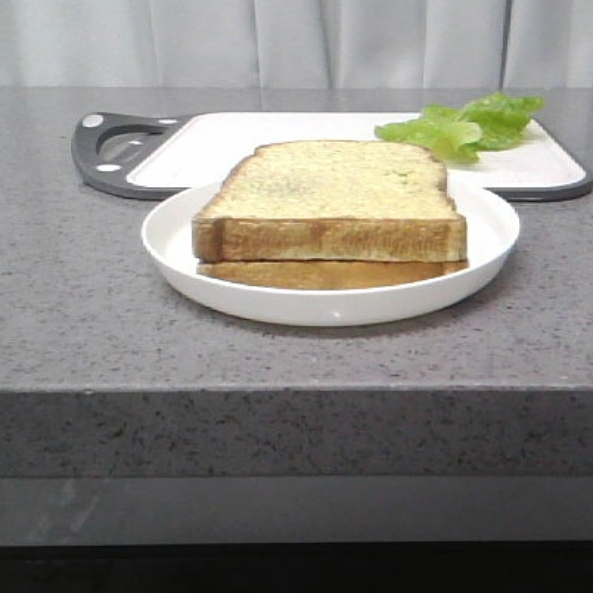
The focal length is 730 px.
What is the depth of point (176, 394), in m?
0.260
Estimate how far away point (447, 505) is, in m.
0.304
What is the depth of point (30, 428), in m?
0.264
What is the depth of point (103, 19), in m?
0.838
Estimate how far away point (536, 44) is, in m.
0.826
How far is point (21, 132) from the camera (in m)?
0.879
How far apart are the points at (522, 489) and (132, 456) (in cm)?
15.7
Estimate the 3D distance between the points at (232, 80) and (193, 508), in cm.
63.9
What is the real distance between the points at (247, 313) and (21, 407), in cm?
8.8
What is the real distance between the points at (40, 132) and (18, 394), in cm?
72.3
